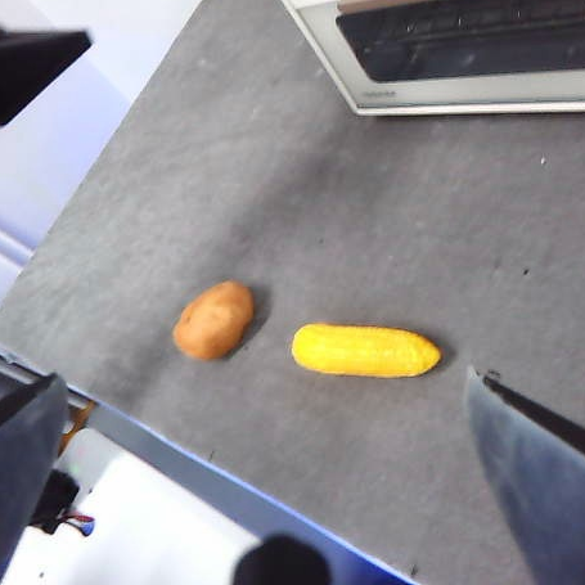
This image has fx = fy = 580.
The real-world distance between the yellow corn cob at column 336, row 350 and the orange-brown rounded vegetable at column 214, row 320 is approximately 14.2 centimetres.
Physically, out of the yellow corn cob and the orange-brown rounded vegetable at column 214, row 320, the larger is the yellow corn cob.
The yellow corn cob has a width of 3.9 centimetres.
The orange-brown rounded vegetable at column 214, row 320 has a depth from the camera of 57.5 centimetres.
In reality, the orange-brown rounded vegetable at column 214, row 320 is 6.2 centimetres wide.
